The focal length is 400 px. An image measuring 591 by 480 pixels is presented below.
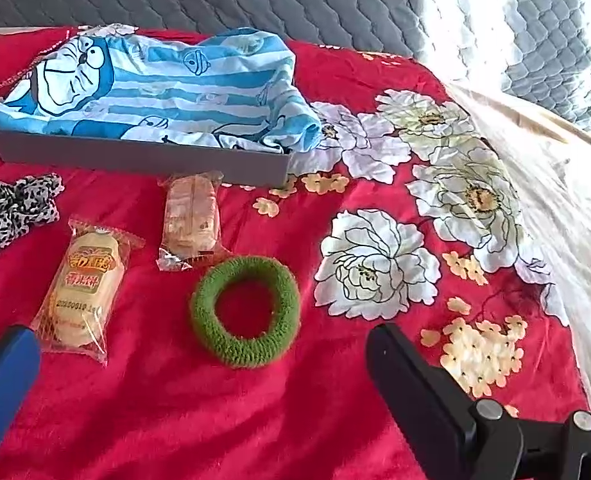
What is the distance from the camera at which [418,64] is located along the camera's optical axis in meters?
0.549

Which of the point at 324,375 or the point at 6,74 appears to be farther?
the point at 6,74

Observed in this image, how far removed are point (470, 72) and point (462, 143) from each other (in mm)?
344

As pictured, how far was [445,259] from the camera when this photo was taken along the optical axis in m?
0.302

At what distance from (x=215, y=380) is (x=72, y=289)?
10.5cm

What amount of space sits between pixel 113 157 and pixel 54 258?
4.43 inches

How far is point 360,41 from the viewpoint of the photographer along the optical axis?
656mm

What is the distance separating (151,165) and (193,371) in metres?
0.197

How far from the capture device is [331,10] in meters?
0.633

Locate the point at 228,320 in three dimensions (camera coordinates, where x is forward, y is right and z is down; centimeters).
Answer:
(24.4, -4.1, 5.1)

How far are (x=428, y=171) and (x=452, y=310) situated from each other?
16.1 centimetres

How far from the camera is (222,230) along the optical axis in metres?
0.301

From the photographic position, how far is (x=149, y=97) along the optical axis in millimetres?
425

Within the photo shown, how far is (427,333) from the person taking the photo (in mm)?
250

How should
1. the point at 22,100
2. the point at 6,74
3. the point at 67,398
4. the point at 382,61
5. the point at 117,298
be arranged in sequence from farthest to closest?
the point at 382,61 → the point at 6,74 → the point at 22,100 → the point at 117,298 → the point at 67,398

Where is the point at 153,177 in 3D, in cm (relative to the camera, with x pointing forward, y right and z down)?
(33.1, -12.5, -5.5)

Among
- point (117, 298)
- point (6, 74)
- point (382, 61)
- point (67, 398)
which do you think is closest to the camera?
point (67, 398)

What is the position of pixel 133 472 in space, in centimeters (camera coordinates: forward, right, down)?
(16.8, -7.7, 12.5)

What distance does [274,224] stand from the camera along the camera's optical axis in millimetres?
311

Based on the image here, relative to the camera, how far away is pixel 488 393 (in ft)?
0.733

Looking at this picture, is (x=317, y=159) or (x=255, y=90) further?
(x=255, y=90)

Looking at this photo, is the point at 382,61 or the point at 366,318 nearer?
the point at 366,318
